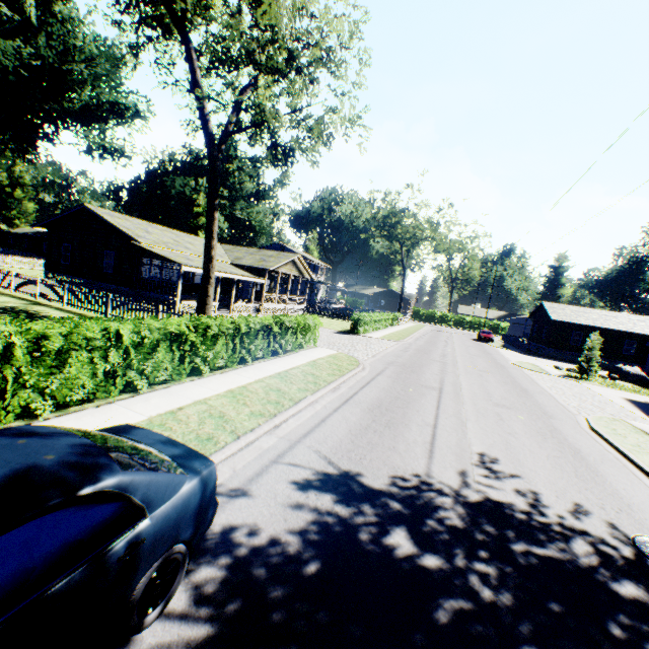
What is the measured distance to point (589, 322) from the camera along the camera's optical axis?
36969mm

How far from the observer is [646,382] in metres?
27.0

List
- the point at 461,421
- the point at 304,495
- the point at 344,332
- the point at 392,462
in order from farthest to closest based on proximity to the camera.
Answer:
1. the point at 344,332
2. the point at 461,421
3. the point at 392,462
4. the point at 304,495

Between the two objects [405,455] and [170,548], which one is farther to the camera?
[405,455]

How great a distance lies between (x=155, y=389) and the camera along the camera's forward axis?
27.3 feet

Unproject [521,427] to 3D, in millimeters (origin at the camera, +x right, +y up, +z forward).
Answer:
(6439, -3360, 10594)

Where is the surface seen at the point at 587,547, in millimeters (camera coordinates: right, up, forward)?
(4185, -3540, 5160)

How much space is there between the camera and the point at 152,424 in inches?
257

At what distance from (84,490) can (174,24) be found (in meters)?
17.9

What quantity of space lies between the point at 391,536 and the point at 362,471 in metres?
1.67

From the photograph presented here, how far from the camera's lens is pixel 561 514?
5.95m

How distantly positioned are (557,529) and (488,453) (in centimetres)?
262

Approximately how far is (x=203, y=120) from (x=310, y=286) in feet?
150

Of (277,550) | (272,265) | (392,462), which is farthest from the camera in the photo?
(272,265)

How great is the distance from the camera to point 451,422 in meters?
9.94

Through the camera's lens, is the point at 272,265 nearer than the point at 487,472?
No

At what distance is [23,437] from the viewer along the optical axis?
2.82m

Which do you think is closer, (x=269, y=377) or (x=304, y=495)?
(x=304, y=495)

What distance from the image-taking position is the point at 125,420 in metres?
6.51

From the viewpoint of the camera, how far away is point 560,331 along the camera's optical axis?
126ft

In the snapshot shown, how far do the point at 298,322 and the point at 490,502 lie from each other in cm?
1146

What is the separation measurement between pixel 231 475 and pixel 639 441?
13325 mm

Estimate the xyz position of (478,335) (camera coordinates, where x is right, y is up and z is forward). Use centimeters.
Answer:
(2170, -150, 4584)
